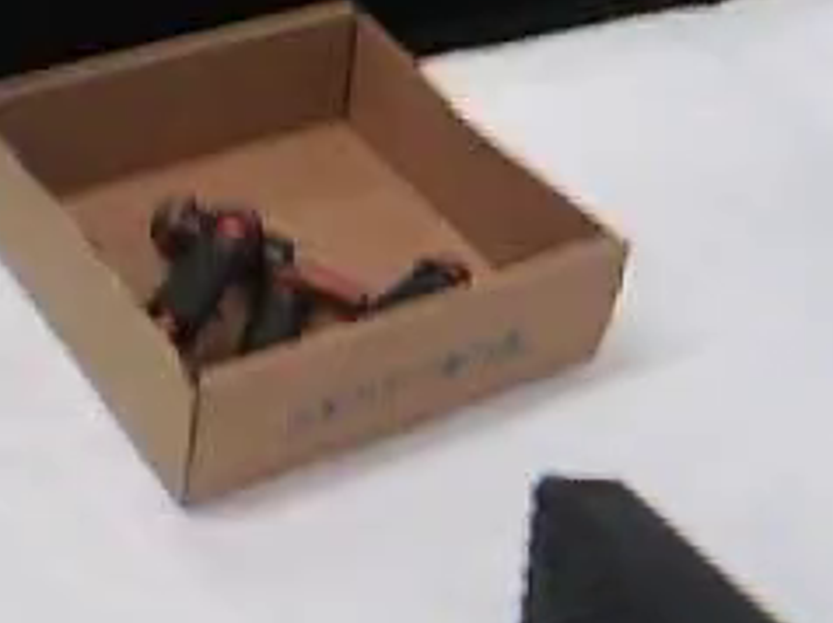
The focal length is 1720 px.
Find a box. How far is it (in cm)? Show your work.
Pixel: (302, 120)
Endpoints: (45, 312), (505, 154)
Apparent size = √((505 − 45)² + (312 − 154)²) = 486 px
Real size ≈ 15.9 cm
Distance = focal length × real size / apparent size = 1720 × 15.9 / 486 = 56.3 cm
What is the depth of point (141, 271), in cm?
55.2
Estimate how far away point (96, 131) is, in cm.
57.6
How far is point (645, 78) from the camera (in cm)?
67.4
